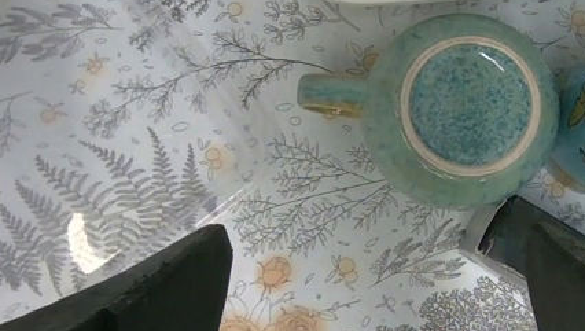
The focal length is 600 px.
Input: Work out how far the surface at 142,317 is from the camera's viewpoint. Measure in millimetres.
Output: Roughly 101 mm
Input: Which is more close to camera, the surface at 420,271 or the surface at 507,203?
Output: The surface at 507,203
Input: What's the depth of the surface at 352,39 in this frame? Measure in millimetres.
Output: Roughly 381 mm
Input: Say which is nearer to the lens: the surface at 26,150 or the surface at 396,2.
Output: The surface at 396,2
